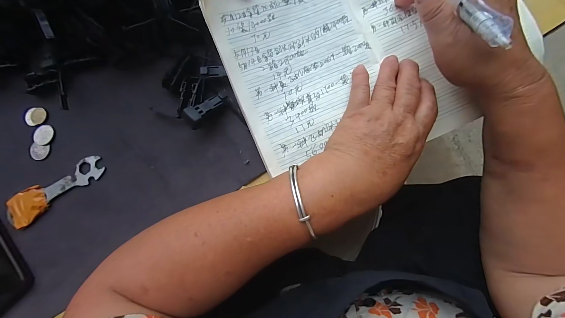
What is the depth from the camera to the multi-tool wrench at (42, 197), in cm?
28.0
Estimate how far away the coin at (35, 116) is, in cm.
29.9
